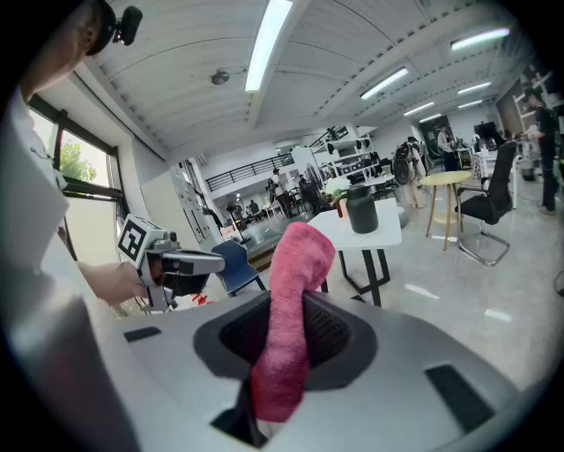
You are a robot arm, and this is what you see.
Measure how far the kettle at (359, 210) and the surface at (381, 284) are from each other.
Answer:
Approx. 96 cm
Could you work out the distance between the surface at (212, 118) and the surface at (218, 259)?
Answer:
Approx. 289 cm
The surface at (196, 137) to the surface at (224, 252), how far?
Answer:
Approx. 246 cm
The surface at (212, 118) — depth?
Answer:
Approx. 188 cm
Who's farther from the camera here, the surface at (196, 137) or the surface at (368, 212)?
Answer:
The surface at (196, 137)
what is distance of the kettle at (359, 210) to the camera
Answer:
Approx. 55 cm
